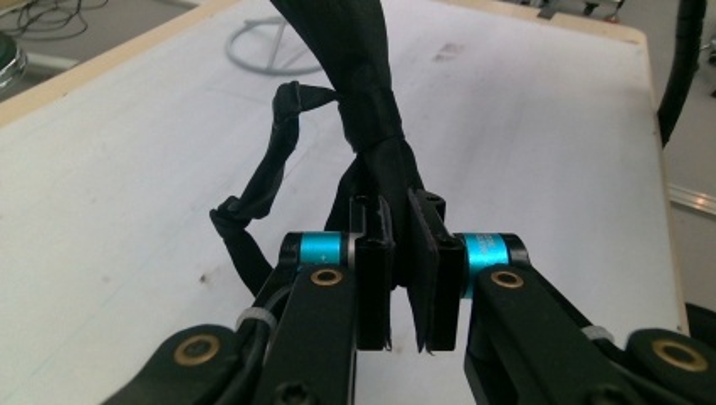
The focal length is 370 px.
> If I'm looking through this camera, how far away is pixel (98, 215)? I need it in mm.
247 mm
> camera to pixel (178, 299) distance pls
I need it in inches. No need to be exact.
8 in
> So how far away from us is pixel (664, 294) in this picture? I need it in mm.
222 mm
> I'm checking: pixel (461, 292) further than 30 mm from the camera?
Yes
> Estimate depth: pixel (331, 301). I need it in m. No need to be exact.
0.06 m
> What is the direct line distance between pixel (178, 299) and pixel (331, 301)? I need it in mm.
181 mm
